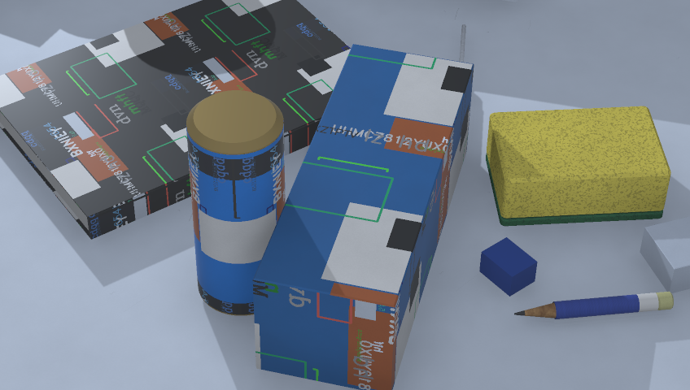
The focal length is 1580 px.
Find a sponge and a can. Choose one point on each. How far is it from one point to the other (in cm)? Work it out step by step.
Sponge: pixel (576, 166), depth: about 97.4 cm
Can: pixel (234, 192), depth: about 86.0 cm
Difference in the image plane: about 20.3 cm
Depth difference = 97.4 - 86.0 = 11.4 cm
Straight-line distance = sqrt(difference in the image plane^2 + depth difference^2) = sqrt(20.3^2 + 11.4^2) = 23.3 cm
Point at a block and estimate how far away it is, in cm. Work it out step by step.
Pixel: (508, 266)
Edges: (487, 249), (529, 284)
Size in the image = sqrt((529 - 487)^2 + (284 - 249)^2) = 55 px
Physical size: about 3.3 cm
Depth = focal length * physical size / size in the image = 1580 * 3.3 / 55 = 94.8 cm
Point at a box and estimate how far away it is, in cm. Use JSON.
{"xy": [363, 221], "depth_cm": 88.5}
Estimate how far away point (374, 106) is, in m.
0.961
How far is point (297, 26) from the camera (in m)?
1.112
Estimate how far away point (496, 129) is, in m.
0.999
